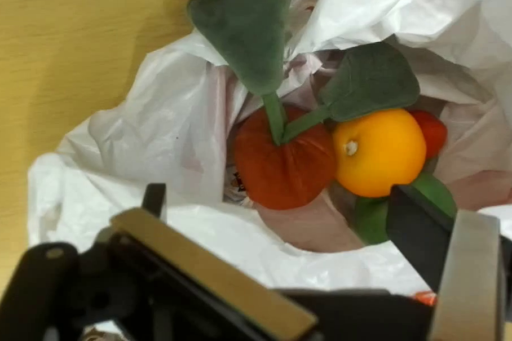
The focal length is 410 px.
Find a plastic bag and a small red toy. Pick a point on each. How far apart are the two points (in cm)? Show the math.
Plastic bag: pixel (170, 133), depth ≈ 35.6 cm
Small red toy: pixel (431, 133), depth ≈ 34.7 cm
Gap in the image plane ≈ 21.9 cm
Depth gap = 35.6 − 34.7 = 0.9 cm
Total distance = √(gap in the image plane² + depth gap²) = √(21.9² + 0.9²) = 21.9 cm
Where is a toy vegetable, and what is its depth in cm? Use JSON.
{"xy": [284, 160], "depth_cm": 31.1}
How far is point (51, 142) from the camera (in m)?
0.34
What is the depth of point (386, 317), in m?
0.09
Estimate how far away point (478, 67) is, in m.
0.33
